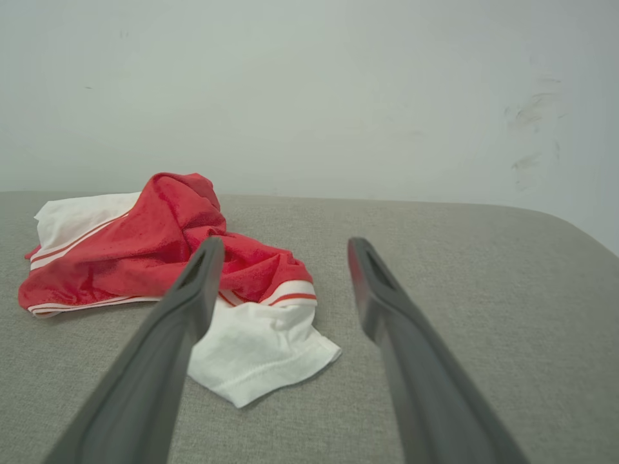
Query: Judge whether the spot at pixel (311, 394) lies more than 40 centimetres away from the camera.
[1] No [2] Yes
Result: 1
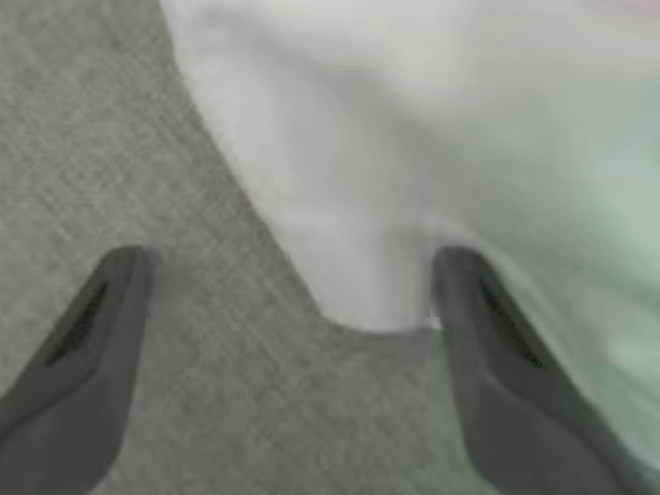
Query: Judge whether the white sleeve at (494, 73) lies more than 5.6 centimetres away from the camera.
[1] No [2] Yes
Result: 2
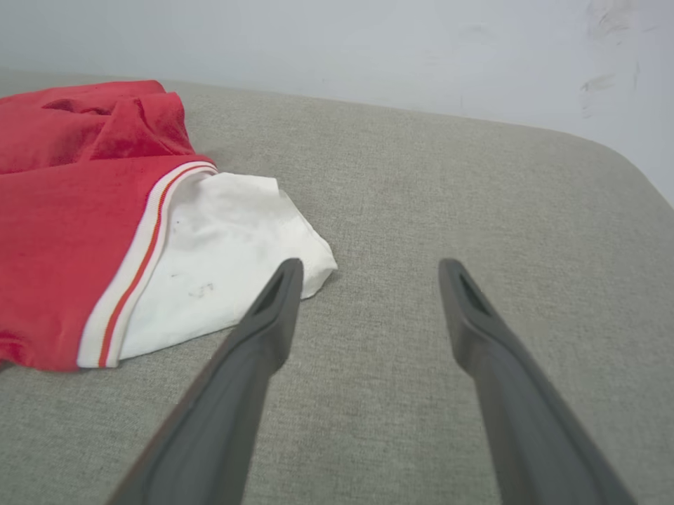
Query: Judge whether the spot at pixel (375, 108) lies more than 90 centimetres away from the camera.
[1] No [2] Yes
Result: 1
